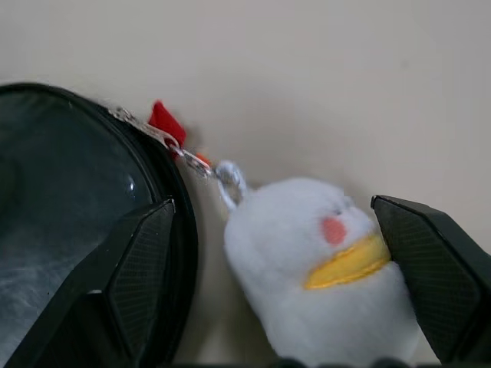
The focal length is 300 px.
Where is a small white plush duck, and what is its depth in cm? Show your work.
Location: (322, 268)
Edges: (256, 312), (385, 247)
Span in pixels = sqrt((385 - 256)**2 + (312 - 247)**2) = 144 px
Actual span ~ 4.3 cm
Distance from the camera = focal length * actual span / span in pixels = 300 * 4.3 / 144 = 9.0 cm
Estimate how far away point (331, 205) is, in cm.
9.3
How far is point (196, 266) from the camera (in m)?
0.11
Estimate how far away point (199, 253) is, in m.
0.12
